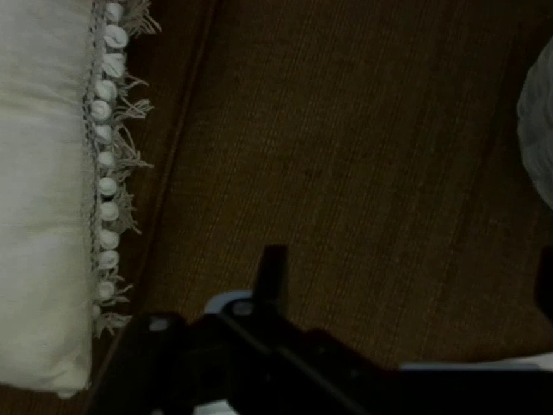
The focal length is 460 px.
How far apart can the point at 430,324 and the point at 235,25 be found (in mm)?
299

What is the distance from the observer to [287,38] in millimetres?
401

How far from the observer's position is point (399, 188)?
365mm

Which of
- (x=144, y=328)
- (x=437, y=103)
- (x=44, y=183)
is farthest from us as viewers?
(x=437, y=103)

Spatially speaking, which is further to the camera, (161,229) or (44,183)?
(161,229)

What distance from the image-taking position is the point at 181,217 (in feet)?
1.29

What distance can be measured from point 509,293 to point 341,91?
211mm

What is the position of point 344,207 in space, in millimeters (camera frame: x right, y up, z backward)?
(55, 0, -370)

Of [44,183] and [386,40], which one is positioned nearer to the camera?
[44,183]

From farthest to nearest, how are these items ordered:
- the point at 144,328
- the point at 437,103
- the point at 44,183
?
the point at 437,103 > the point at 44,183 > the point at 144,328

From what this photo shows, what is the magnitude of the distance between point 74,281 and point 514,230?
1.059 feet

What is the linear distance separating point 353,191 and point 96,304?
0.694ft

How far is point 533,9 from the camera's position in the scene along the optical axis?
372 mm

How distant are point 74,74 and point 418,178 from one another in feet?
0.85

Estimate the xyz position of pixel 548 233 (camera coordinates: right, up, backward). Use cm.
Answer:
(21.3, -2.0, -34.3)

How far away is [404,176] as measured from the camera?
1.201 ft

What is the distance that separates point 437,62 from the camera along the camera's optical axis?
376mm

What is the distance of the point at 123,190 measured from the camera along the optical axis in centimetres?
38.4

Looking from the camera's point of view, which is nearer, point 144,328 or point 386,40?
point 144,328

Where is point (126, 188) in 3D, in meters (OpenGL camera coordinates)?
(-0.121, 0.016, -0.391)

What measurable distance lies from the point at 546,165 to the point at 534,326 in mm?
124

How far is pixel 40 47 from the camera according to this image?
31.3cm

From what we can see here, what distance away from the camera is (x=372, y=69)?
0.39 metres
